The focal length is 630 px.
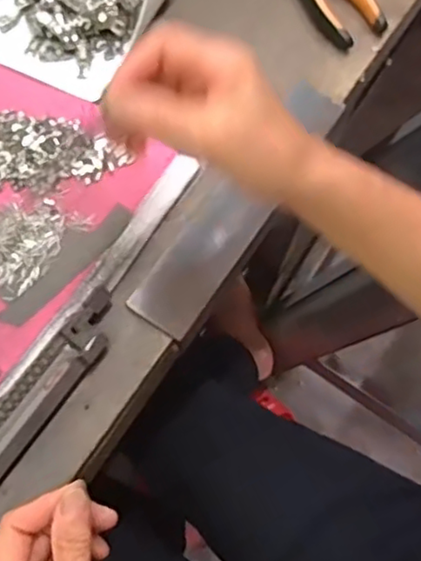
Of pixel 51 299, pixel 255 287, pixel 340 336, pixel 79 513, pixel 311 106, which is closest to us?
pixel 79 513

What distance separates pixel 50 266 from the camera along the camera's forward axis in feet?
1.545

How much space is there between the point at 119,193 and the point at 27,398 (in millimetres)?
167

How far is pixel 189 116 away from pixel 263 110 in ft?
0.130

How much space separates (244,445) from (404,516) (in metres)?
0.148

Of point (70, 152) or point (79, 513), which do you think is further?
point (70, 152)

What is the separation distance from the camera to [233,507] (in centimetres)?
62.1

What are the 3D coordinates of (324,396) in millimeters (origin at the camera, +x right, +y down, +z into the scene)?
(192, 192, 1140)

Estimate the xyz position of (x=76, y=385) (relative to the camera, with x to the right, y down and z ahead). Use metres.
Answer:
(-0.095, 0.072, 0.453)

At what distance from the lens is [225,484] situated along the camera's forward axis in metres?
0.626

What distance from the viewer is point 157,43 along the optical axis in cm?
32.7

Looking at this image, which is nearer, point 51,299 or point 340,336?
point 51,299

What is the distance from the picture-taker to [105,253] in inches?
18.82

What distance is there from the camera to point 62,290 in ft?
1.529

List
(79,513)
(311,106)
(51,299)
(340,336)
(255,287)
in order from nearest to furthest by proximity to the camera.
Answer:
(79,513)
(51,299)
(311,106)
(340,336)
(255,287)

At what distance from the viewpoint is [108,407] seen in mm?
455

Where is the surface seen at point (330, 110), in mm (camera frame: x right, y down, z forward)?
(100, -144, 526)

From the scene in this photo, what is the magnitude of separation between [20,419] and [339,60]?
39.9 cm

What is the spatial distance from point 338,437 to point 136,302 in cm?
74.4

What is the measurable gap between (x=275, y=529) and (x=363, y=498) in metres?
0.083

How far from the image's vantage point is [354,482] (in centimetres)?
60.7

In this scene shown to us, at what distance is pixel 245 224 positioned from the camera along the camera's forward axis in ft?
1.611

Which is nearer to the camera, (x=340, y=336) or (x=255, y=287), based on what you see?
(x=340, y=336)
